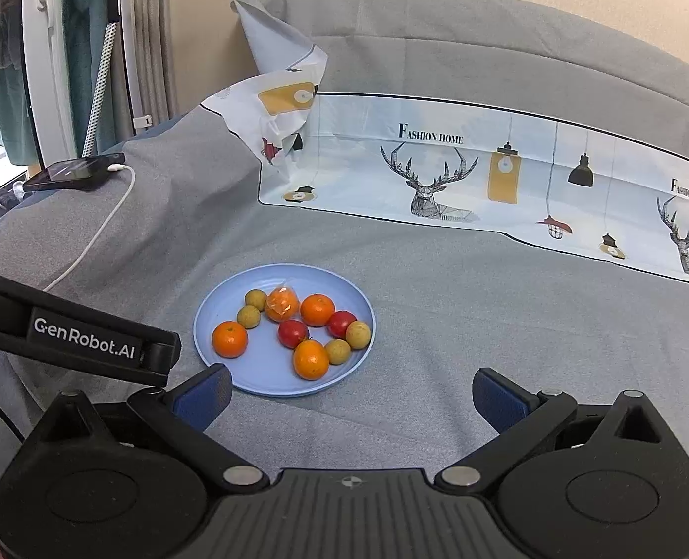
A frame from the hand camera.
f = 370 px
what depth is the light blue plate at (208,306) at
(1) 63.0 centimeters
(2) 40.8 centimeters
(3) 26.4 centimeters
2
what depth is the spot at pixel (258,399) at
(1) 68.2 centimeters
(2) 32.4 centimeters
2
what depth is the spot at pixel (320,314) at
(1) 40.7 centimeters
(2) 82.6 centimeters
1
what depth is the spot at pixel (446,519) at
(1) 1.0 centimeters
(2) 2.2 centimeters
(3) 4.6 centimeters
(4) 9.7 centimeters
3
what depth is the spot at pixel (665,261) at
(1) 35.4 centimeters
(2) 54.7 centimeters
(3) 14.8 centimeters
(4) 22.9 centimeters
2
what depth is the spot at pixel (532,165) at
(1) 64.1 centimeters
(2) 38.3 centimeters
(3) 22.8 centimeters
1
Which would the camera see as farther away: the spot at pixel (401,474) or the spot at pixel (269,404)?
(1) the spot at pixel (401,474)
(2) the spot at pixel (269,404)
2
